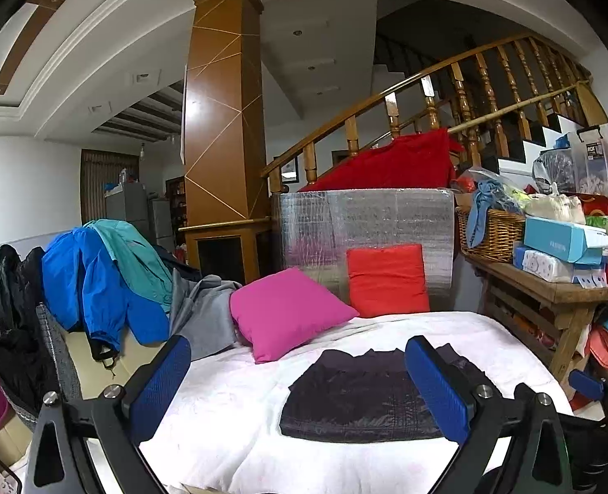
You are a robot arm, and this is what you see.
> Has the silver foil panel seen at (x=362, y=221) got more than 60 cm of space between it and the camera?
Yes
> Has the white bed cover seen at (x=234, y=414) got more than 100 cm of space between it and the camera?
No
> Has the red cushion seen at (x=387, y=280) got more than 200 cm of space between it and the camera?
No
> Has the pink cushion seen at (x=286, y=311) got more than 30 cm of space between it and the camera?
Yes
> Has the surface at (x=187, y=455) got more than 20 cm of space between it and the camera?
Yes
